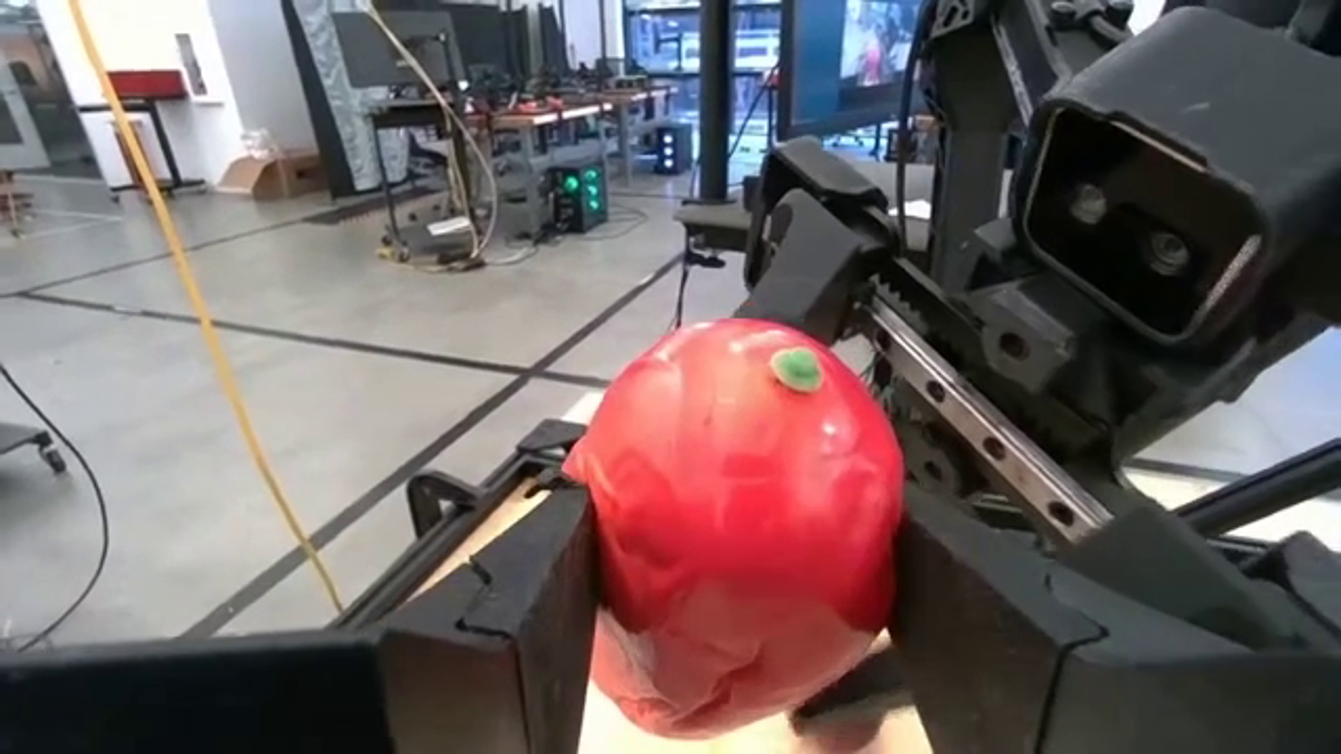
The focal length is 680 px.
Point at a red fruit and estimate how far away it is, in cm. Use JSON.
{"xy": [738, 459], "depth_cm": 8.0}
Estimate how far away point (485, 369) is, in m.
2.920
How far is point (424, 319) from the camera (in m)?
3.470
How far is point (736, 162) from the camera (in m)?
1.117
